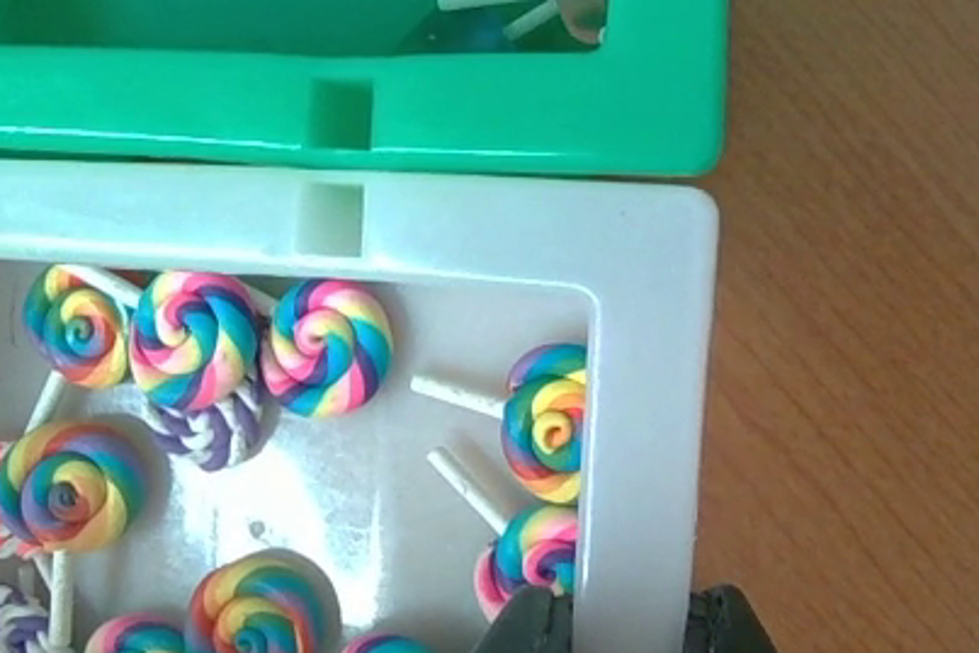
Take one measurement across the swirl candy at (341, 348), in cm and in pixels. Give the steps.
True size ≈ 2.3 cm
Edge pixels: (263, 348), (392, 348)
Size in the image = 392 - 263 = 129 px
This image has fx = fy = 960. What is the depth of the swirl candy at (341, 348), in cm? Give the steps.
Depth = focal length · true size / size in the image = 960 · 2.3 / 129 = 17.1 cm
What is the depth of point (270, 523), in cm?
17.4
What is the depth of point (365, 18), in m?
0.171
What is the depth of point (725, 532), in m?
0.160
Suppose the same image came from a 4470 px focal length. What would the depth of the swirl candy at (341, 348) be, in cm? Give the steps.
Depth = focal length · true size / size in the image = 4470 · 2.3 / 129 = 79.7 cm
